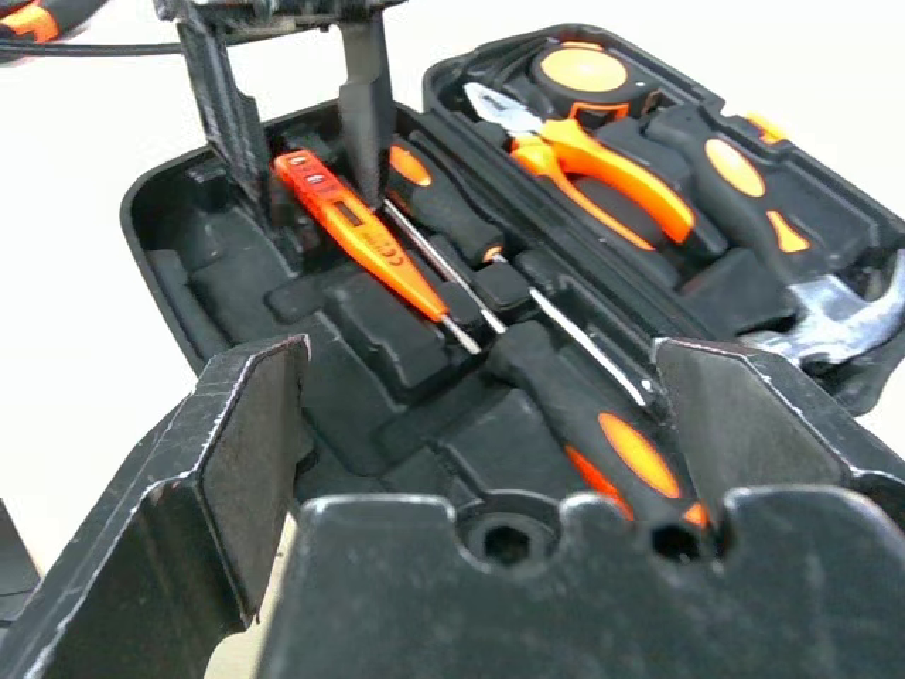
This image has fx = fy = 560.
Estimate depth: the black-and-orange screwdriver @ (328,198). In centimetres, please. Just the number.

22.5

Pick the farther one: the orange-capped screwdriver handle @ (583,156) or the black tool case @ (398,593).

orange-capped screwdriver handle

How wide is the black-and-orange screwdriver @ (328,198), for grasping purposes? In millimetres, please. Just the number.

16

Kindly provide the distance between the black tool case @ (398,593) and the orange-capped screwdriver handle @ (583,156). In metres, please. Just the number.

0.250

